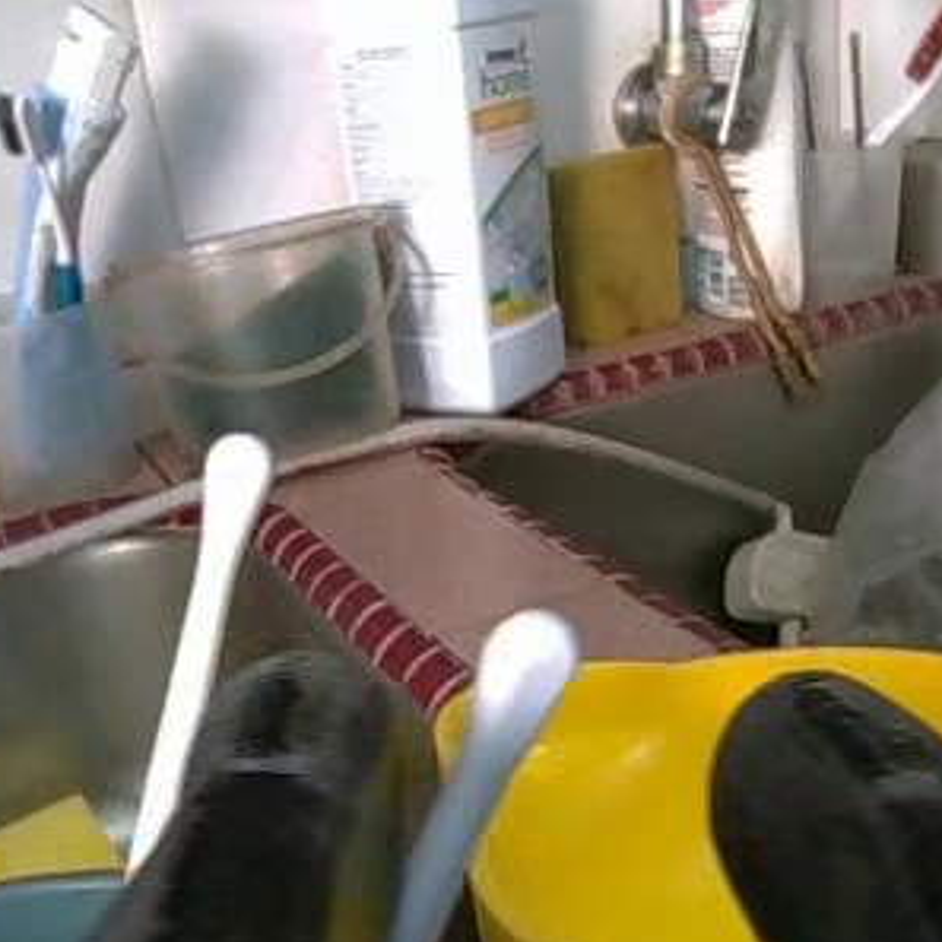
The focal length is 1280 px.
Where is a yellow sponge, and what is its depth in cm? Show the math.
Location: (613, 201)
Opposite edges: (609, 153), (625, 333)
Size in pixels = √((625 - 609)² + (333 - 153)²) = 181 px
Actual size ≈ 9.0 cm
Distance = focal length · actual size / size in pixels = 1280 · 9.0 / 181 = 63.6 cm
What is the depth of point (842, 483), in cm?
71.6
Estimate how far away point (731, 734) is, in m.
0.11
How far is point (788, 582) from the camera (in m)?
0.66
